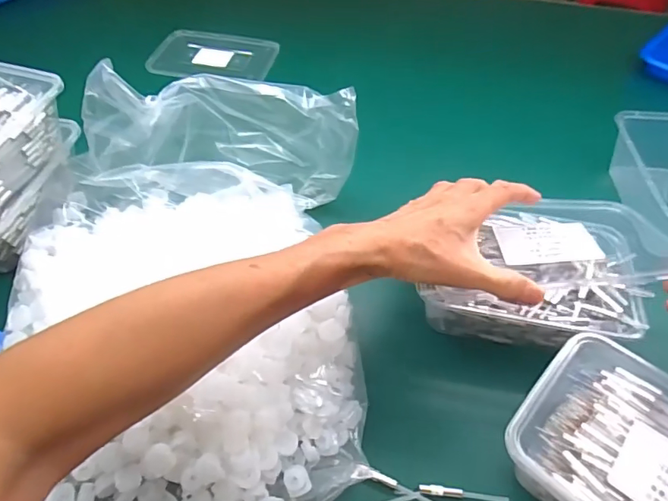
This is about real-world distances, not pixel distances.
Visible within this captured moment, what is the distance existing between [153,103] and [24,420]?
0.31 meters

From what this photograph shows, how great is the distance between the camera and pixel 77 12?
3.007ft

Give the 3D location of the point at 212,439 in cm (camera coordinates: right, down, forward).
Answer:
(-8.0, 12.3, 32.2)

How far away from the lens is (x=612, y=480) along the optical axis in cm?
29.9

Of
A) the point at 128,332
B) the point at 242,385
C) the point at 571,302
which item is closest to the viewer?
the point at 128,332

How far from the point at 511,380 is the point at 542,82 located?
1.969 ft

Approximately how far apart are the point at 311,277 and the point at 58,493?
0.23 meters

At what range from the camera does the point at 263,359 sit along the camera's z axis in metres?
0.34

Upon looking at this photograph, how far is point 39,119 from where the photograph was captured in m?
0.43

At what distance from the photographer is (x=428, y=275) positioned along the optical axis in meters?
0.33

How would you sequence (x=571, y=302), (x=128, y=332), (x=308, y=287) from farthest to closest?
(x=571, y=302) > (x=308, y=287) > (x=128, y=332)

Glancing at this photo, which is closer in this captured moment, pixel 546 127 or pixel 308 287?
pixel 308 287

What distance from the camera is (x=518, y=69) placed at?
0.85m

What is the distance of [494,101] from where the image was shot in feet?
2.85

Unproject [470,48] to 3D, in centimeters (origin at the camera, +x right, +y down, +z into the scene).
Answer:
(23.2, -34.6, 86.2)

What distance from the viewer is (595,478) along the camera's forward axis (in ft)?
0.98

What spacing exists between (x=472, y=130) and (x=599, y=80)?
202 mm

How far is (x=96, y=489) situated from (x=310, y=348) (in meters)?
0.17

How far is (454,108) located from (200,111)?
0.55 m

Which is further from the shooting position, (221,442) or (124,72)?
(124,72)

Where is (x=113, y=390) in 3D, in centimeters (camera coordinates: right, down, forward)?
(-9.7, 6.1, 21.4)

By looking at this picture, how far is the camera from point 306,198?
19.34 inches

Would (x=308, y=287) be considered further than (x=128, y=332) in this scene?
Yes
